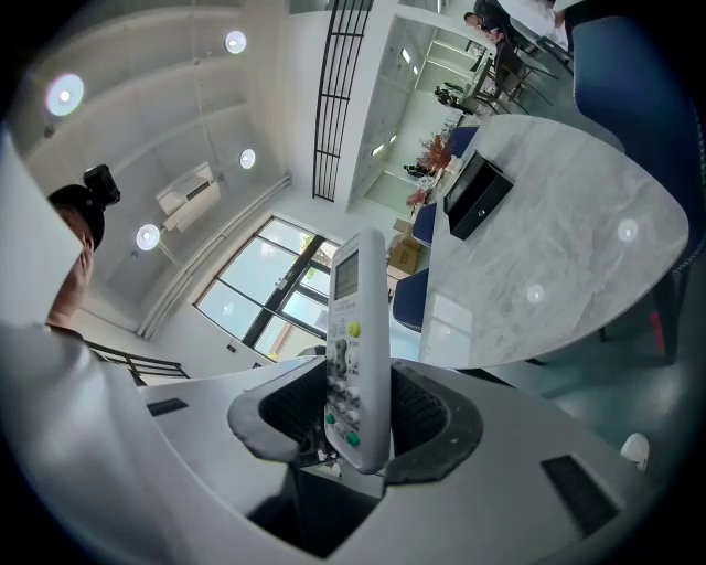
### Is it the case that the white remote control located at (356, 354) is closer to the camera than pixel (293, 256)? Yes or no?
Yes.

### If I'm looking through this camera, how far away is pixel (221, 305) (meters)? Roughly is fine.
Depth: 3.25 meters.

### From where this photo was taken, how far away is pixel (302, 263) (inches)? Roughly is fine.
The depth is 160 inches.

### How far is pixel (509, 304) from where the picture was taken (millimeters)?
I'd estimate 231 millimeters.

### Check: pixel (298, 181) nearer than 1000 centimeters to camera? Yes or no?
Yes.

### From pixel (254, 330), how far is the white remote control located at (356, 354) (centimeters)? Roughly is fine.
Roughly 391 centimeters.

